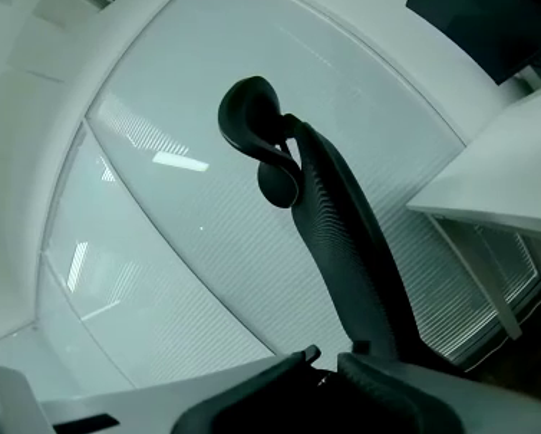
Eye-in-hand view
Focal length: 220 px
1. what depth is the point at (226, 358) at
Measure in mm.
982 millimetres
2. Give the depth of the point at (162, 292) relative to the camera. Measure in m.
1.064 metres
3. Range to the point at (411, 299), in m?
0.717 metres
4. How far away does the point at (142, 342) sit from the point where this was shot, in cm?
115.6 centimetres
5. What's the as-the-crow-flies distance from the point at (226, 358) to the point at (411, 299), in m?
0.938 metres
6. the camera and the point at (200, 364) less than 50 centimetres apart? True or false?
false
